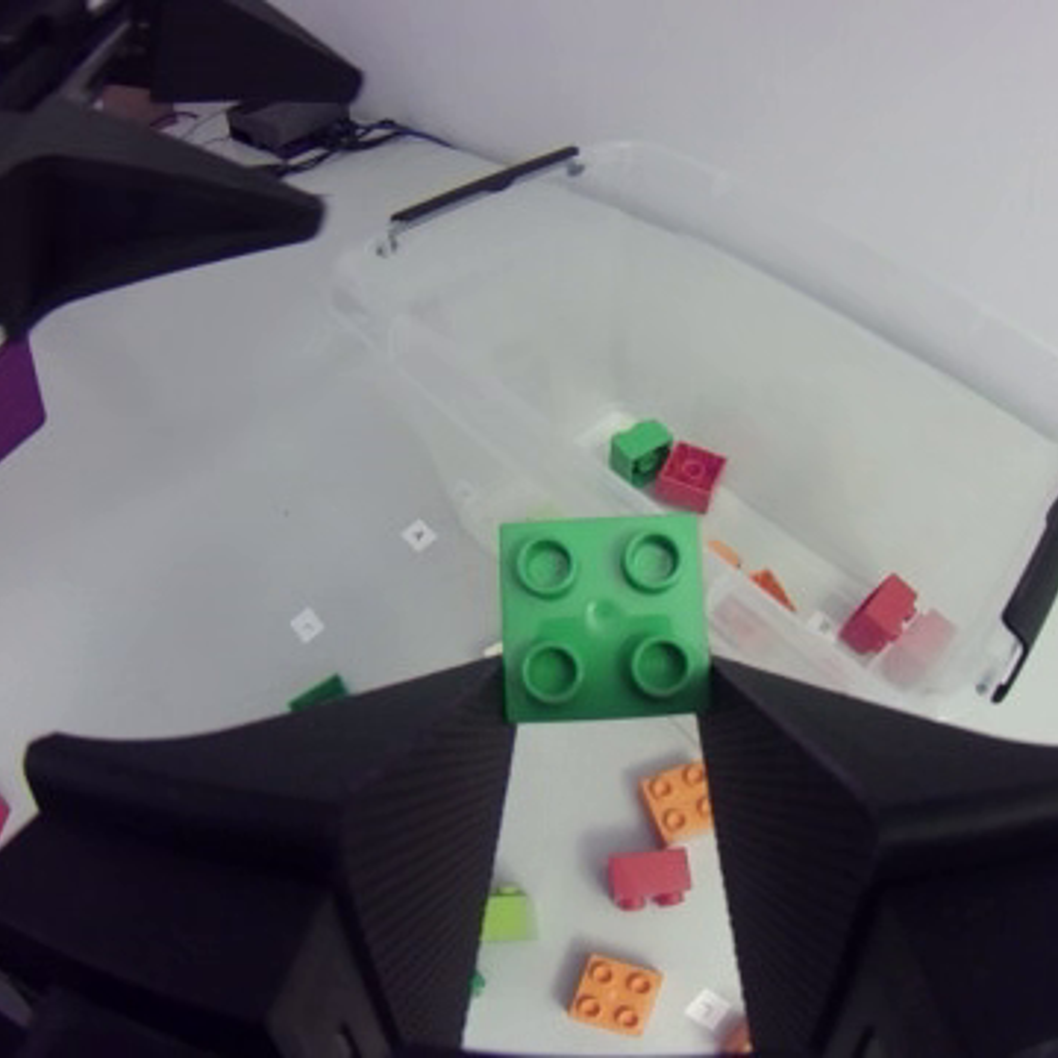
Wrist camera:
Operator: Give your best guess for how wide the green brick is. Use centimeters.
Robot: About 3.0 cm.
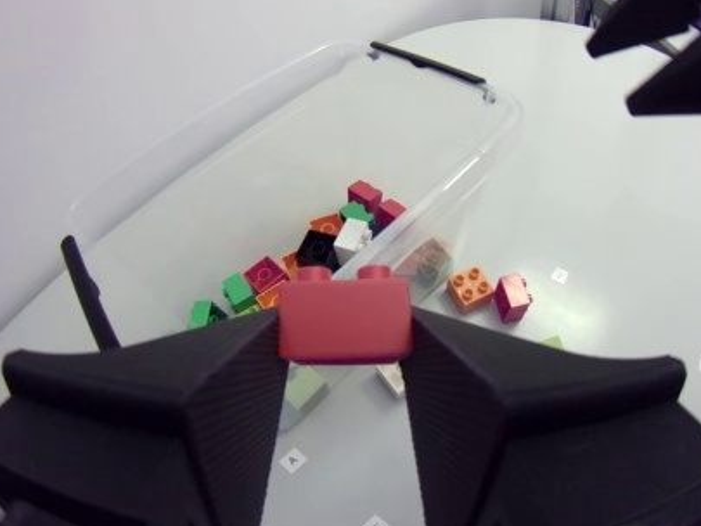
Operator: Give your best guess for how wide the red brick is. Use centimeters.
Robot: About 2.0 cm.
